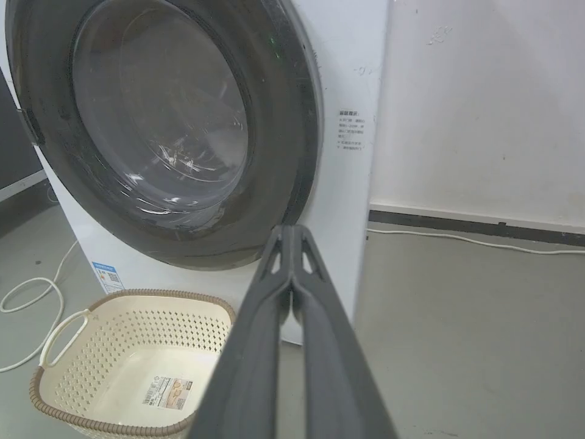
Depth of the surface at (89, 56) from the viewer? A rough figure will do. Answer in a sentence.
The depth of the surface at (89, 56) is 0.42 m.
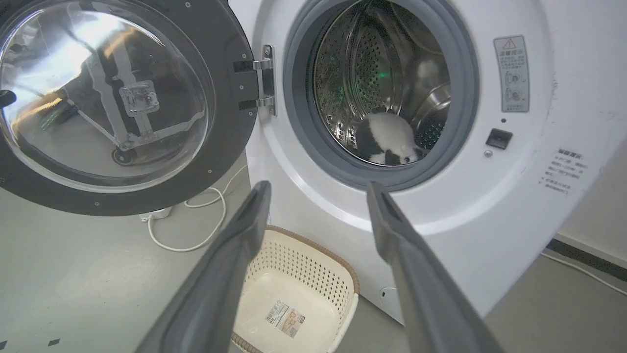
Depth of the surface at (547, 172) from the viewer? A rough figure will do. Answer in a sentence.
The depth of the surface at (547, 172) is 0.25 m.
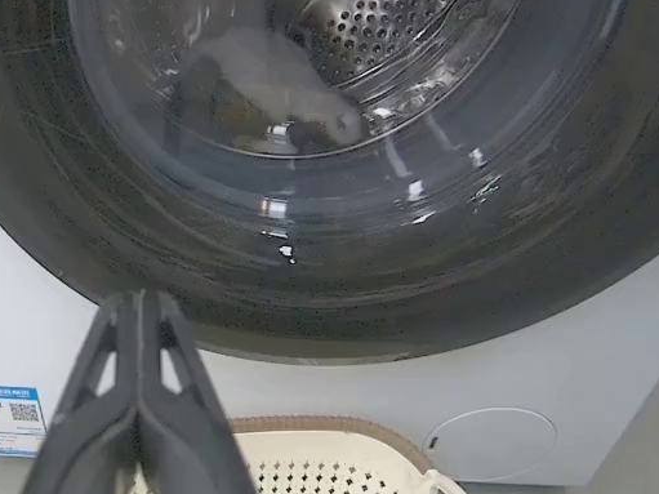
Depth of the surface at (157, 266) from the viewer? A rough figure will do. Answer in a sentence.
The depth of the surface at (157, 266) is 0.43 m.
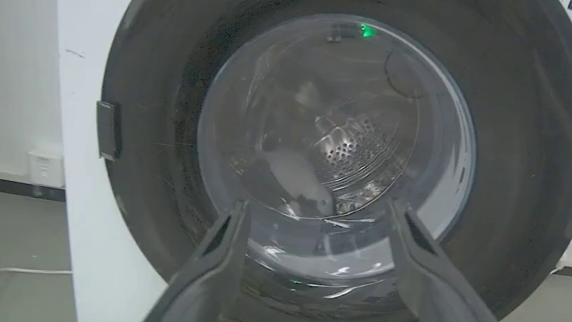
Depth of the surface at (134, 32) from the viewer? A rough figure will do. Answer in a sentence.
The depth of the surface at (134, 32) is 0.36 m.
